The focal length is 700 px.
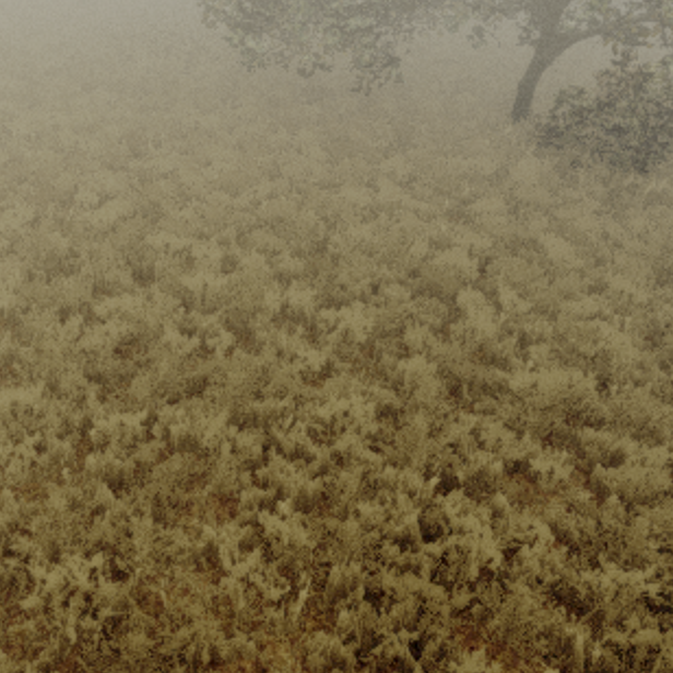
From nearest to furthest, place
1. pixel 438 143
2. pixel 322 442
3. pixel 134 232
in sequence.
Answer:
pixel 322 442 < pixel 134 232 < pixel 438 143

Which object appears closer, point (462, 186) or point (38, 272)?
point (38, 272)

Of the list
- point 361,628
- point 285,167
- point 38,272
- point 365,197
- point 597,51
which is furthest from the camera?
point 597,51

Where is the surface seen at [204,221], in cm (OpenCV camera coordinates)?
(-215, -187, 1100)

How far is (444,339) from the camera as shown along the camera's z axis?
978 cm

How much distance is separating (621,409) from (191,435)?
15.3 ft

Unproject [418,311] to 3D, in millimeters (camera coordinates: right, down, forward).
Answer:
(1005, -391, 9713)

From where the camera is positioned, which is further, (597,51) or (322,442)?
(597,51)

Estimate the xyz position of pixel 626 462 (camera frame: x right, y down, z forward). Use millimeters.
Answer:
(2657, 1118, 7666)

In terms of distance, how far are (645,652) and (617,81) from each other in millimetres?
12603

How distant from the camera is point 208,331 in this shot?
8589 mm

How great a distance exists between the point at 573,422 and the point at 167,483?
189 inches

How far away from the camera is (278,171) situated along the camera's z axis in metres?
14.4

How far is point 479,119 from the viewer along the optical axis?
19332 millimetres

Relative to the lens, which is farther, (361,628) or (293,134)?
(293,134)

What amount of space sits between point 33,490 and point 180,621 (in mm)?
1979

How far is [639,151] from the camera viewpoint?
15.6m

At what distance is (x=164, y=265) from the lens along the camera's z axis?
378 inches

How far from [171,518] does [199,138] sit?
1003 centimetres

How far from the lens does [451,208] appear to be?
43.2 ft

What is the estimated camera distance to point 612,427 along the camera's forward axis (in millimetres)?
8652

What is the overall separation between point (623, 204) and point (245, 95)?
9.11 metres

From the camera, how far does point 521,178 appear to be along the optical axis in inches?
572
